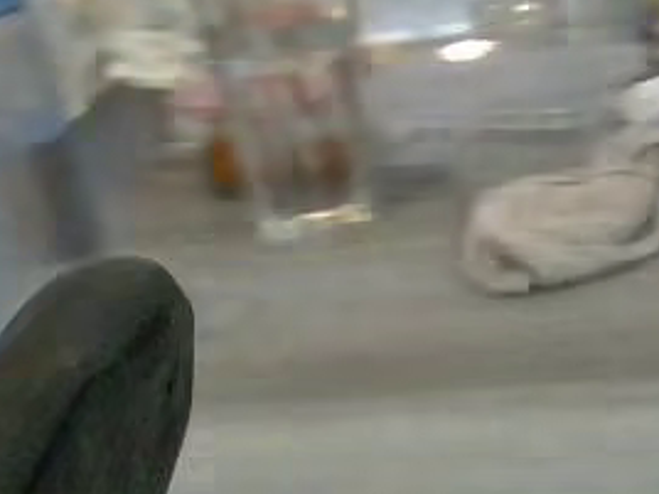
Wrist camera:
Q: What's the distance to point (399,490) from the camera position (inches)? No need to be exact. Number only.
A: 11
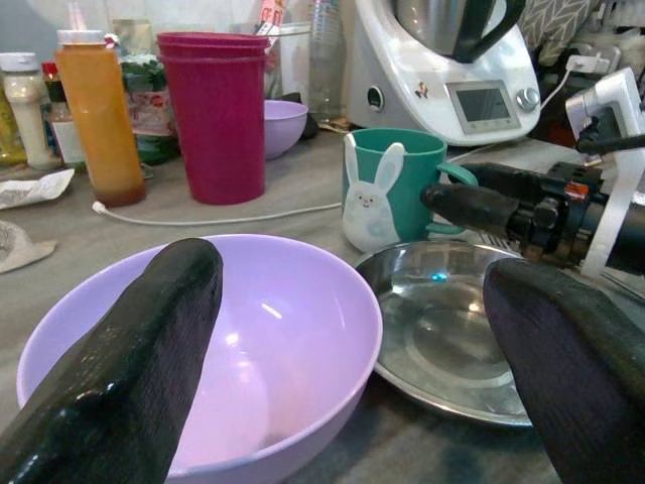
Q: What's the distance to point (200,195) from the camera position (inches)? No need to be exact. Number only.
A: 17
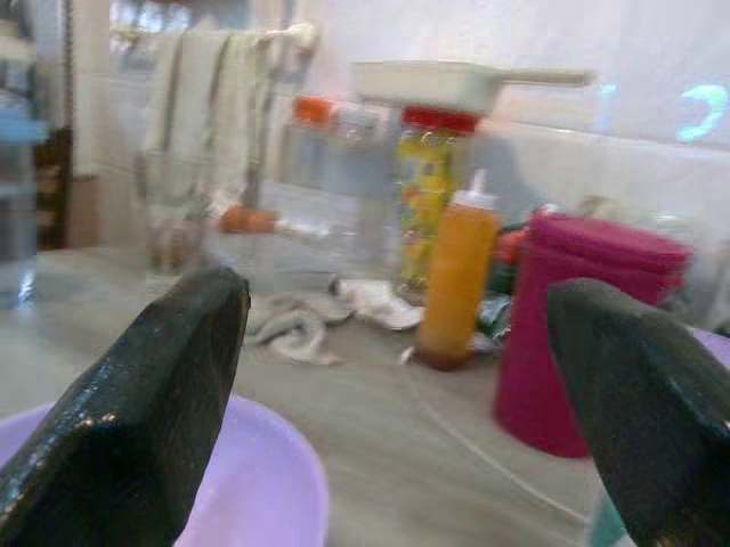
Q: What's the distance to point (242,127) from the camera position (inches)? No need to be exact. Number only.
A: 34
